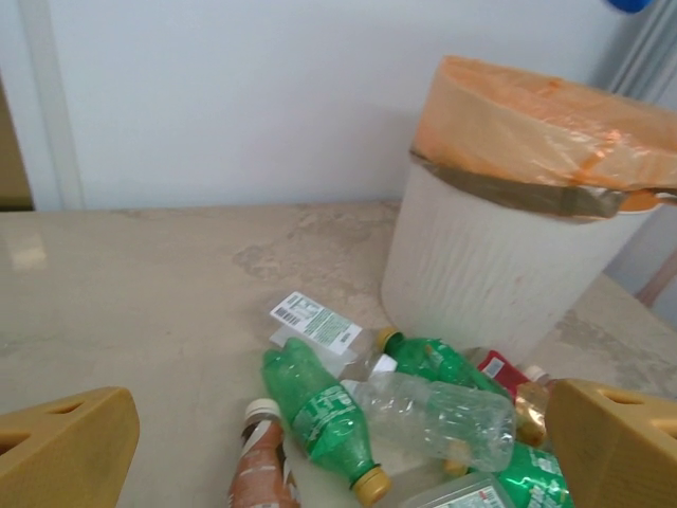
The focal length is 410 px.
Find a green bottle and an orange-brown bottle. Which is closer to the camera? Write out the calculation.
Green bottle: at (325, 418), depth ~ 34.5 cm
Orange-brown bottle: at (264, 482), depth ~ 29.9 cm
Compare the depths: 29.9 < 34.5
Closer: orange-brown bottle
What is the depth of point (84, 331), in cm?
43.4
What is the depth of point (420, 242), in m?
0.457
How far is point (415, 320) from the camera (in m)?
0.497
